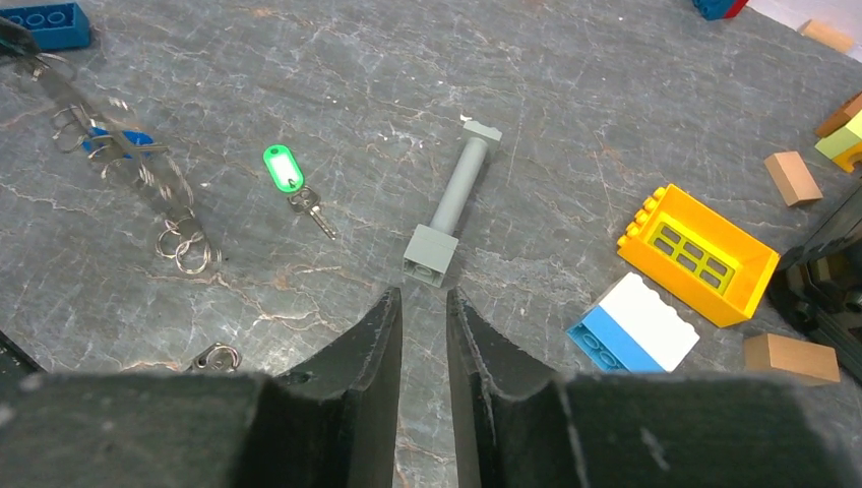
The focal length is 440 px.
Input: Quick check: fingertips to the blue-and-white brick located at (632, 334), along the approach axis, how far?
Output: 5.9 centimetres
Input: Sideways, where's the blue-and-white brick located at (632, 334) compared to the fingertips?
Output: Right: 14.0 centimetres
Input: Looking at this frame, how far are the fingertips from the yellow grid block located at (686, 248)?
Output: 30.4 centimetres
